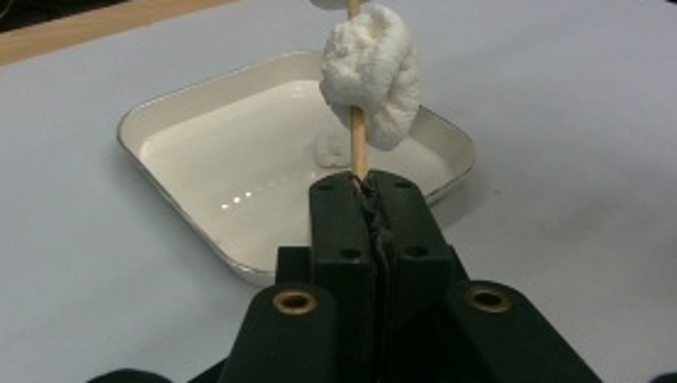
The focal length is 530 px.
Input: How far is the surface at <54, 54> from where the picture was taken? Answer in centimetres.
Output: The surface at <54, 54> sits about 36.5 centimetres away.
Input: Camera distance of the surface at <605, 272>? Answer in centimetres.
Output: It's 24.8 centimetres away.
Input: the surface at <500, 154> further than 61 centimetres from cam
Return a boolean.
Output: false
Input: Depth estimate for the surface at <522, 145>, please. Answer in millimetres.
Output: Its depth is about 318 millimetres.
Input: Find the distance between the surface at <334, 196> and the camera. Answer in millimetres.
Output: I'd estimate 97 millimetres.
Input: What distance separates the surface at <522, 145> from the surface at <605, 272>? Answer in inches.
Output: My estimate is 3.8 inches.
